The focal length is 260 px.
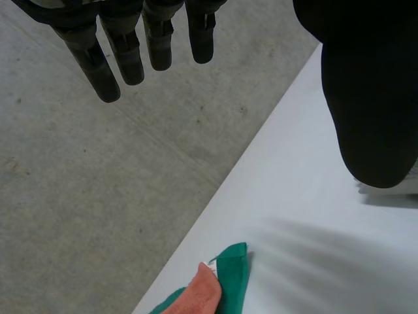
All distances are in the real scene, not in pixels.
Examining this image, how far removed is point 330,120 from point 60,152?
0.56 metres

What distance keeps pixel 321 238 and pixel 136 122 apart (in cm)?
50.0

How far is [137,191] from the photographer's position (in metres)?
0.62

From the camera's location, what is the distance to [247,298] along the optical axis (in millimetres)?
305

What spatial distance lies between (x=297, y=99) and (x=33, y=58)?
62.6 centimetres

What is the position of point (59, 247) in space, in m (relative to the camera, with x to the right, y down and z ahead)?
(-0.332, 0.196, 0.560)

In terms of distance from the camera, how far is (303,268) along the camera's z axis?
10.66 inches

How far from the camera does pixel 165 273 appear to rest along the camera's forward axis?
0.59m

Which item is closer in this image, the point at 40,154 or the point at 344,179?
the point at 344,179

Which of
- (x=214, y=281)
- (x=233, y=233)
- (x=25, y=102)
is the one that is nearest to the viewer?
(x=214, y=281)

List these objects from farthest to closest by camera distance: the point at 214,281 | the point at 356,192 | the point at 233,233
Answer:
the point at 233,233, the point at 214,281, the point at 356,192

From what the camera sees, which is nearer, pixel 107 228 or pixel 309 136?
pixel 309 136

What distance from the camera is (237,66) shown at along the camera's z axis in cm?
73.4

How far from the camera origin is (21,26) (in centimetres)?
56.7

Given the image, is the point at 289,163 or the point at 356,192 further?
the point at 289,163

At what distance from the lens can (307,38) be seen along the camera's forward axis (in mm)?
823

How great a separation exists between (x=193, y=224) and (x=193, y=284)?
30.6 centimetres

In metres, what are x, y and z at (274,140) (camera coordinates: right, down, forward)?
(0.147, -0.043, 0.581)

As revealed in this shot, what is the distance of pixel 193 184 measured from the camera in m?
0.67

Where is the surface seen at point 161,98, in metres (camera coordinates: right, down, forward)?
(-0.123, -0.154, 0.657)

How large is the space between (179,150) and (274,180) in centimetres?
29.2

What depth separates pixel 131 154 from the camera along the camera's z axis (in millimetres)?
624

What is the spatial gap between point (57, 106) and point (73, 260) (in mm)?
348
